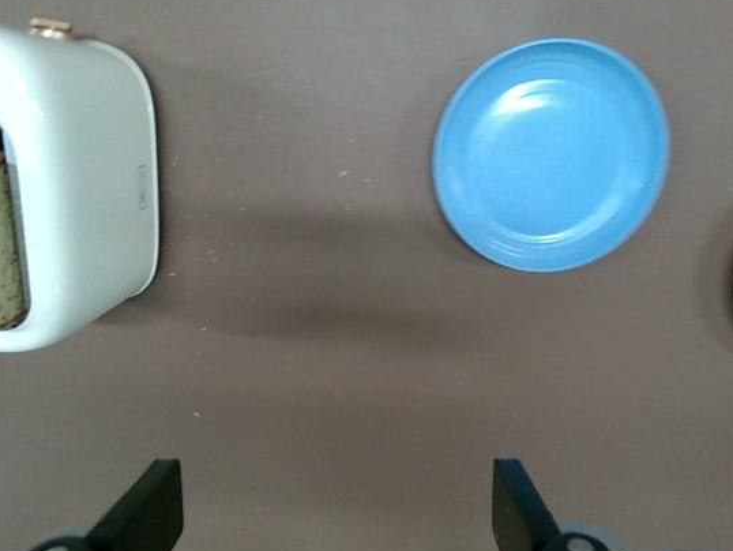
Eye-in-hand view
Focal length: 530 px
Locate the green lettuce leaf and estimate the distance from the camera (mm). I can't spot any green lettuce leaf.
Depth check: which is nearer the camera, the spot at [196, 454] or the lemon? I can't see the lemon here.
Find the blue plate and give the pixel. [553, 153]
Where in the image can you see the toaster? [82, 198]
